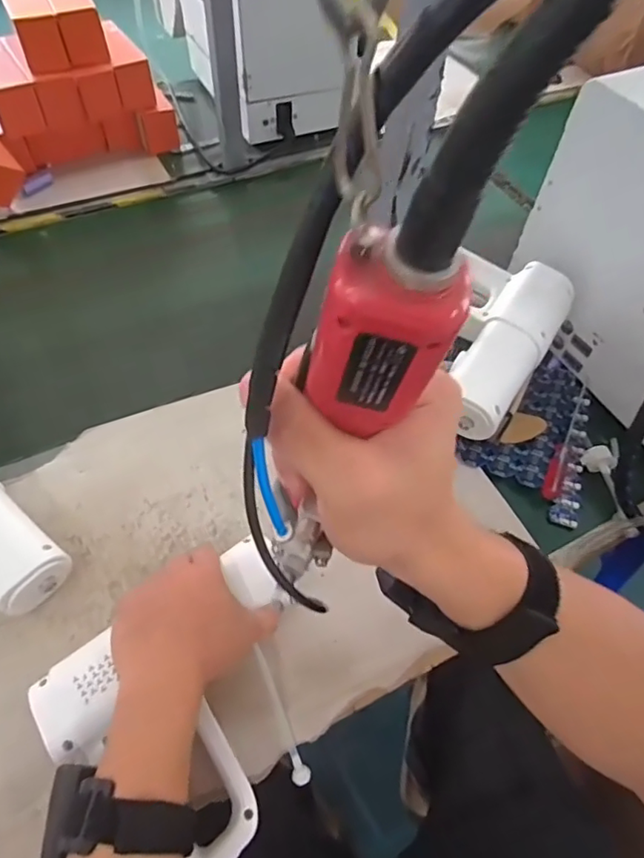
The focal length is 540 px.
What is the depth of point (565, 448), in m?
0.59
